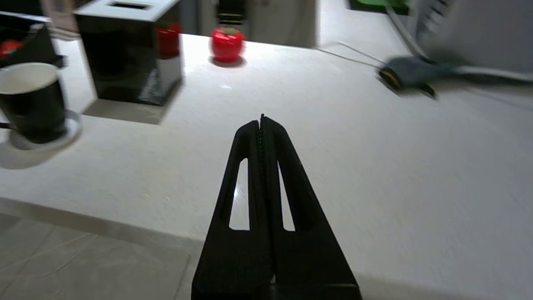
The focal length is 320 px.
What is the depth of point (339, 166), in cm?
46.5
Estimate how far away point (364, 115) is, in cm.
57.1
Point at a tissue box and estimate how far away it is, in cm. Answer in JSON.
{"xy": [127, 21], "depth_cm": 47.2}
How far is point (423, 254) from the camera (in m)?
0.358
